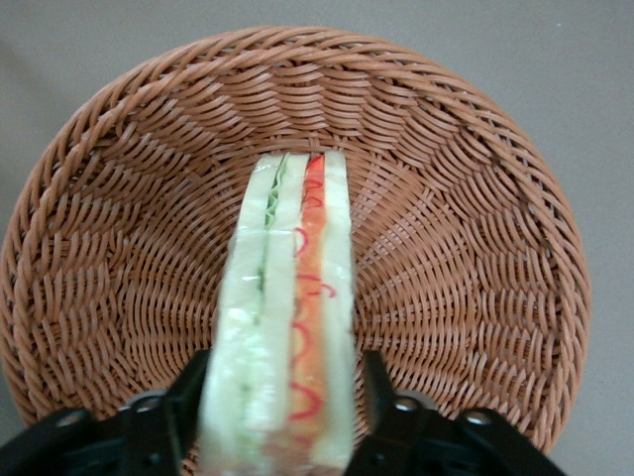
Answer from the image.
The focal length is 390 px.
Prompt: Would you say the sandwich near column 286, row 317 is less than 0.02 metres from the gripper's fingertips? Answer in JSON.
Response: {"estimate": false}

